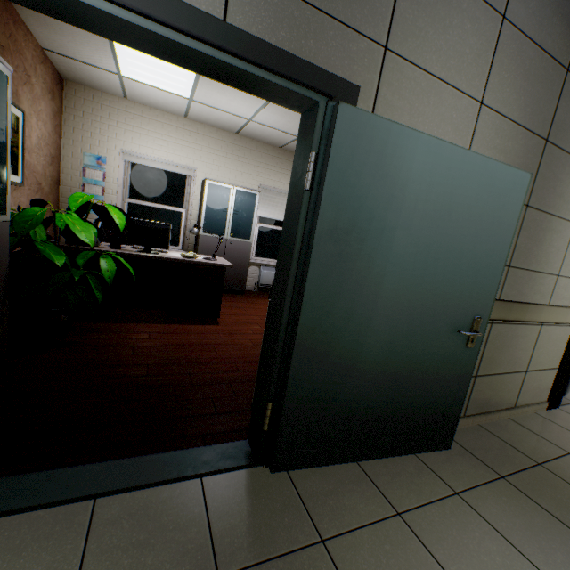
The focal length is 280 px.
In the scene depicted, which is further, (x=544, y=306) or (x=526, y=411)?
(x=526, y=411)

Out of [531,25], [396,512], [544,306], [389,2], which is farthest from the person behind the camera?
[544,306]

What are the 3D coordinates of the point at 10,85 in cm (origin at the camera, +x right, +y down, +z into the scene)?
(-193, -140, 201)

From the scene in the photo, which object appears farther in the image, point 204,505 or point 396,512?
point 396,512

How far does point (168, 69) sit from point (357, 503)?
5.04m

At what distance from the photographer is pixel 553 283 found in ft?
8.79

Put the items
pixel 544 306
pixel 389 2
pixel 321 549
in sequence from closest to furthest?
1. pixel 321 549
2. pixel 389 2
3. pixel 544 306

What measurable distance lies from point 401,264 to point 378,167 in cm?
56

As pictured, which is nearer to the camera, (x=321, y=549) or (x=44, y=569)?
(x=44, y=569)

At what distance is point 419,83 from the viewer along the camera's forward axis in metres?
1.61

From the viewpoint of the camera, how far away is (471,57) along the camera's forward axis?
1713 millimetres

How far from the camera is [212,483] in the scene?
158 cm

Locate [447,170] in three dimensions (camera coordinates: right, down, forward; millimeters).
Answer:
(923, -650, 1618)

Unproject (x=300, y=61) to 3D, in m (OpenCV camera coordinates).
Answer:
(0.07, -1.02, 1.30)

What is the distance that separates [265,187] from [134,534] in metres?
6.06

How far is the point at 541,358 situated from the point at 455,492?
198 centimetres

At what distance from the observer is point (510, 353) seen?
2645 mm

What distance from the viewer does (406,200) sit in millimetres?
1573

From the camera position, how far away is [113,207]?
9.65 ft

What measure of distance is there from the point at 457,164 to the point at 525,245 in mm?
1300

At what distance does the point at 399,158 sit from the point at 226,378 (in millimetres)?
2262

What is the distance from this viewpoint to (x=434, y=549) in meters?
1.42

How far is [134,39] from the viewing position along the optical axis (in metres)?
1.15
